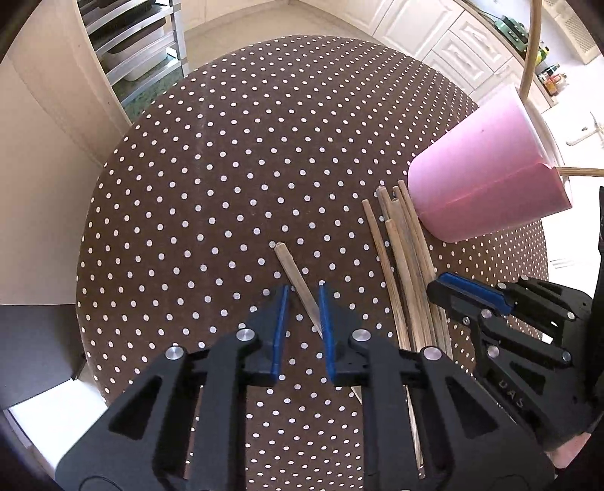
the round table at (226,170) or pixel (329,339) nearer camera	pixel (329,339)
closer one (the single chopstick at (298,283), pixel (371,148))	the single chopstick at (298,283)
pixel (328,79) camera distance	195 mm
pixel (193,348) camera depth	129 mm
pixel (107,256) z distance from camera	124 mm
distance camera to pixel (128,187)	137 mm
